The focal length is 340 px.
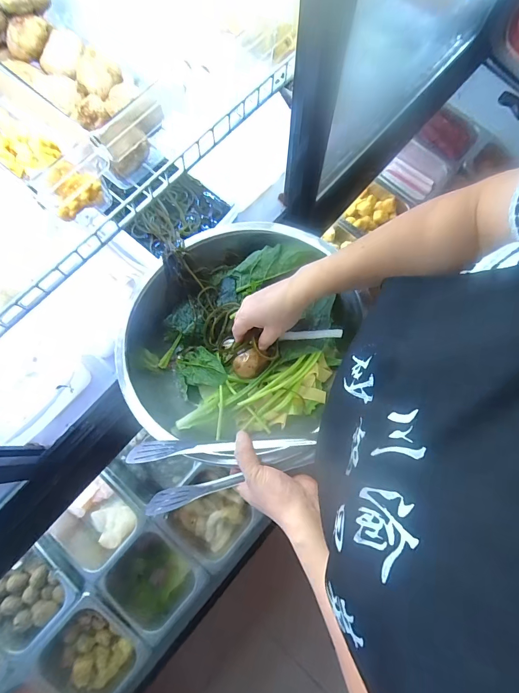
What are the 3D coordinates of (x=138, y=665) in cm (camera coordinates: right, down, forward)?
(-23.1, 60.7, 65.6)

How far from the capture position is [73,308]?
0.604 metres

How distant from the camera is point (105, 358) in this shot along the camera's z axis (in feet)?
1.975

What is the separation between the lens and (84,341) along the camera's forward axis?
598 mm

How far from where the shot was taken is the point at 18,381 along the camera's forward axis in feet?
1.921

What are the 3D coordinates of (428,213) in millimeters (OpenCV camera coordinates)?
(189, -148, 386)

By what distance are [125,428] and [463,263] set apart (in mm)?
570

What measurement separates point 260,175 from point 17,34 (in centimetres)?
52.3

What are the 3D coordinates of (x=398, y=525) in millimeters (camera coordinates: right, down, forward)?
(76, 98, 190)

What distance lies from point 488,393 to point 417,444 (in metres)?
0.047

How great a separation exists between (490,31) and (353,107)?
16.84 inches

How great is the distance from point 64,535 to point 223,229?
2.447 ft

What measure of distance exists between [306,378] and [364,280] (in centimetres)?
17.0

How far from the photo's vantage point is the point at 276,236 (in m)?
0.555

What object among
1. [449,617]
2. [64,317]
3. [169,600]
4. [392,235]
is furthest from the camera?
[169,600]

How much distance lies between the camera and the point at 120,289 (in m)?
0.610

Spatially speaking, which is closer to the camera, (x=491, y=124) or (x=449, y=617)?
(x=449, y=617)

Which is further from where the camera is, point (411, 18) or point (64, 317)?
point (411, 18)

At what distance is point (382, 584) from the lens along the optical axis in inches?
7.33

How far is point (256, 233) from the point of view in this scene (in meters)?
0.555

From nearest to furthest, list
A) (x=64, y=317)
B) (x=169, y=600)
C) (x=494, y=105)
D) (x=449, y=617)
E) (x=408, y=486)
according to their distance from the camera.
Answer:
(x=449, y=617), (x=408, y=486), (x=64, y=317), (x=169, y=600), (x=494, y=105)

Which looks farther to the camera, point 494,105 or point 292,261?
point 494,105

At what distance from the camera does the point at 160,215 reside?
2.038 feet
